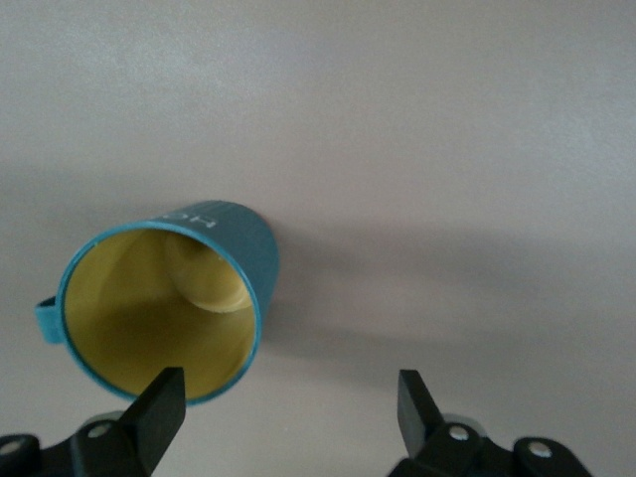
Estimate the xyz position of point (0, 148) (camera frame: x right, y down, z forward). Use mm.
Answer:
(-199, -57, 237)

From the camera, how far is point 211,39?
22.2 cm

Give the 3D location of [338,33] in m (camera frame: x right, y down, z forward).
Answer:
(0.010, -0.119, 0.220)

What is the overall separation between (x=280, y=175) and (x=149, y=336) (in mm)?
119

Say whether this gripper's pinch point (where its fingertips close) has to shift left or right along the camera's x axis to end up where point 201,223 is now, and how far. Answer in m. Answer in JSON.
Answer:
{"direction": "left", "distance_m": 0.042}

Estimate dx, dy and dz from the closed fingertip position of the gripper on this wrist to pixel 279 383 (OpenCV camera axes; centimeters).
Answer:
(-1.8, 4.1, 10.8)

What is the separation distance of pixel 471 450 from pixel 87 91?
264 millimetres

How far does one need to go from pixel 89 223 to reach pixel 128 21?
125mm

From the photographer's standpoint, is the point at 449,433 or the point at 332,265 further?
the point at 332,265

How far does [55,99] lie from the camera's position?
0.230 metres

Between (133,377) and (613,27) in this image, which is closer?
(133,377)

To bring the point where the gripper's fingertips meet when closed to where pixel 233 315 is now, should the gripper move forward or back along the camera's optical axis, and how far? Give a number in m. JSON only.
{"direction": "forward", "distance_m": 0.087}

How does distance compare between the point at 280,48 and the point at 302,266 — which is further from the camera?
the point at 302,266

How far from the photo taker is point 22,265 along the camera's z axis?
25.4 cm

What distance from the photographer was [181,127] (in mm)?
233

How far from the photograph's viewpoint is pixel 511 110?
0.228 m

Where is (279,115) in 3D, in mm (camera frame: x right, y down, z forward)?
(-25, -75, 231)

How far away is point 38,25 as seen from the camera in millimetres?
221

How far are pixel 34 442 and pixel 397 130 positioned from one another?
21.6cm

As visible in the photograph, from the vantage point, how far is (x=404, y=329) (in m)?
0.261

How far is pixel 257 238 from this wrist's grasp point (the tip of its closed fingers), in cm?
7.8

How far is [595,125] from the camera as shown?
0.753ft

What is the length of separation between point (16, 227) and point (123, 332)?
0.127 meters

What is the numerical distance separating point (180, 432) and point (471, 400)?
0.700 feet

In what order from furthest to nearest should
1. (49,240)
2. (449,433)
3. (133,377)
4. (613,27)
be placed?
(49,240) > (613,27) > (133,377) > (449,433)

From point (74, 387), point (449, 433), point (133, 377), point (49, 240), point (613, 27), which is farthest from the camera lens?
point (74, 387)

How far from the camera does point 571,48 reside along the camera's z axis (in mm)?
220
